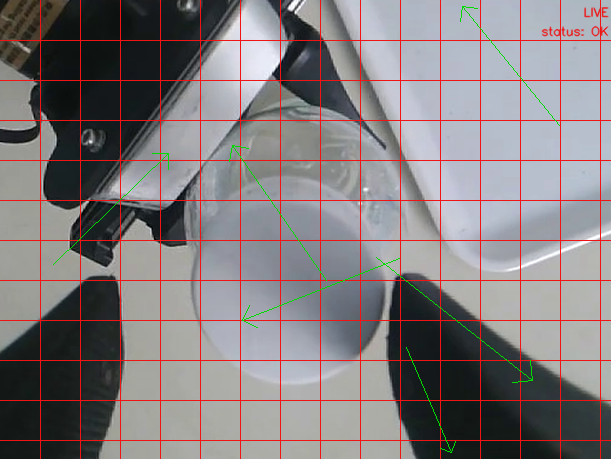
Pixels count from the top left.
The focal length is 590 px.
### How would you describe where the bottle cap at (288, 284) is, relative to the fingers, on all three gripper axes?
Right 0.6 cm, up 0.9 cm, back 0.1 cm.

